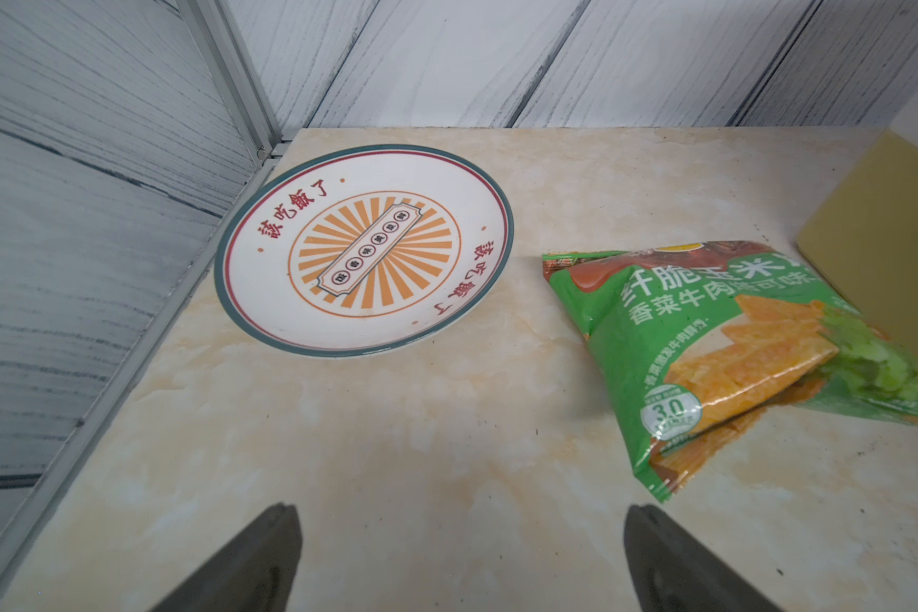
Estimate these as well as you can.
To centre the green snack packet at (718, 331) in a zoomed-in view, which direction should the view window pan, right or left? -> right
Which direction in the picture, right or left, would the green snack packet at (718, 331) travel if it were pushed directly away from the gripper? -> right
